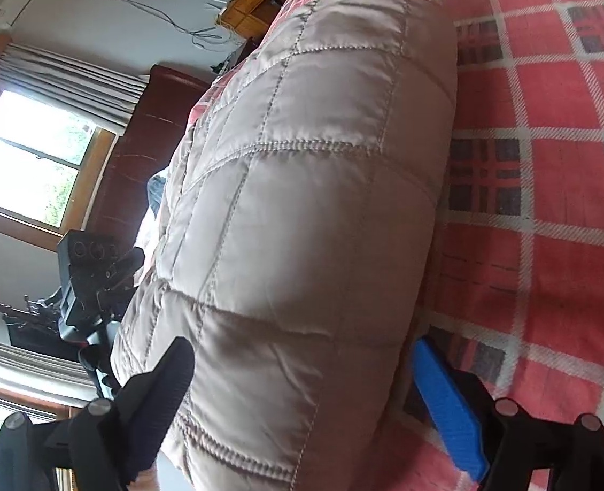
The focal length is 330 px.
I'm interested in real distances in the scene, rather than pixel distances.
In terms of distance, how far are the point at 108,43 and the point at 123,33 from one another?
154 millimetres

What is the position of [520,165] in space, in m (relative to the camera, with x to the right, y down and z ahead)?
(0.101, -0.038, 0.124)

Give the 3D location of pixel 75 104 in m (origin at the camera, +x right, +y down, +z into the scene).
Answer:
(-1.701, -1.079, 1.856)

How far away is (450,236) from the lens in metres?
0.147

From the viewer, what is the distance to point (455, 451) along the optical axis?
70mm

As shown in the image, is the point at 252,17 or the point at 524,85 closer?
the point at 524,85

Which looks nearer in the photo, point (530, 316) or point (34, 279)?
point (530, 316)

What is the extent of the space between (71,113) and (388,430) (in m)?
2.686

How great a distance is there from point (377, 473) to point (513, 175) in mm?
158

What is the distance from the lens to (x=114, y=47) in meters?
2.008

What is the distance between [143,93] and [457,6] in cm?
260.7

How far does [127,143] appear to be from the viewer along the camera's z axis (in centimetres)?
216.6

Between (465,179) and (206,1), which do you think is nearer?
(465,179)

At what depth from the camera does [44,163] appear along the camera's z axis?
1.915m

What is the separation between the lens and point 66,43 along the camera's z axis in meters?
1.766

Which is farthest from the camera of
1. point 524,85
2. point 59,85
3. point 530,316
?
point 59,85

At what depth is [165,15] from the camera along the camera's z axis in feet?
7.124

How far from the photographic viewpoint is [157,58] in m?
2.237

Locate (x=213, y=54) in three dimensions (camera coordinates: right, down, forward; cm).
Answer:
(-79.6, -171.4, 250.5)

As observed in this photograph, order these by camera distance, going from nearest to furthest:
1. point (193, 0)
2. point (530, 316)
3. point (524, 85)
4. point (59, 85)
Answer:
point (530, 316)
point (524, 85)
point (59, 85)
point (193, 0)

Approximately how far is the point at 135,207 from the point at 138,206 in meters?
0.027

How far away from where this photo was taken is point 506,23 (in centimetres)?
14.1

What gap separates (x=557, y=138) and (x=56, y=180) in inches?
110.77
